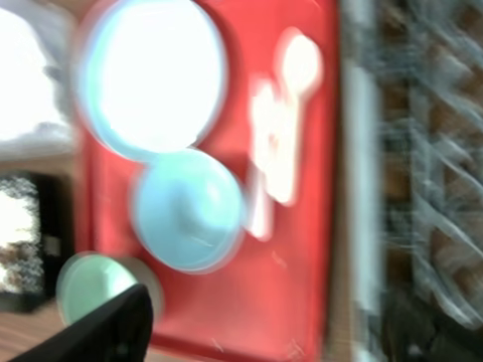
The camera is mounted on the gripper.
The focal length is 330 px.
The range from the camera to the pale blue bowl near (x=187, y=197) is 36.2cm.
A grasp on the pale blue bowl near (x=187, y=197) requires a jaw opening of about 11.8cm.
